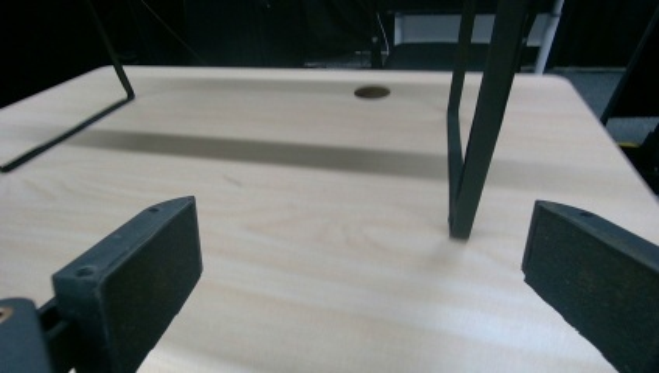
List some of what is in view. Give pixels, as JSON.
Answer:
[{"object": "shelf leg", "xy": [476, 131]}]

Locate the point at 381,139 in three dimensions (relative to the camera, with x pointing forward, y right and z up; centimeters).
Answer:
(47.8, 7.4, 6.7)

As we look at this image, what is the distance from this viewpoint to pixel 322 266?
1.018 feet

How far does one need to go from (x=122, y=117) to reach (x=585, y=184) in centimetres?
68.9

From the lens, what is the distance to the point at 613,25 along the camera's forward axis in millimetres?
1819

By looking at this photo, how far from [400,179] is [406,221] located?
0.226ft

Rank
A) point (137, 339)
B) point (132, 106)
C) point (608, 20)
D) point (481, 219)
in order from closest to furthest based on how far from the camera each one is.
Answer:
point (137, 339), point (481, 219), point (132, 106), point (608, 20)

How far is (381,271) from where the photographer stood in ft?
0.993

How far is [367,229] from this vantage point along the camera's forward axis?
34.4 centimetres

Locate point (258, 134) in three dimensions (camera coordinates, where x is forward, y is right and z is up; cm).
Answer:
(50.8, -10.6, 7.8)

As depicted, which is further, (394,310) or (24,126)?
(24,126)

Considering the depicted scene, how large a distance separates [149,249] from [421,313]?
9.61 inches

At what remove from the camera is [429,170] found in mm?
410

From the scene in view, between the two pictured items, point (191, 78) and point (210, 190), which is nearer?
point (210, 190)

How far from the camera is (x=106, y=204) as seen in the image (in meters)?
0.396

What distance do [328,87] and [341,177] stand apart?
0.281 m

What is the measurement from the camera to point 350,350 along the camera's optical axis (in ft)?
0.814

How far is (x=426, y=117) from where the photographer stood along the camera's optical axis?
518 mm
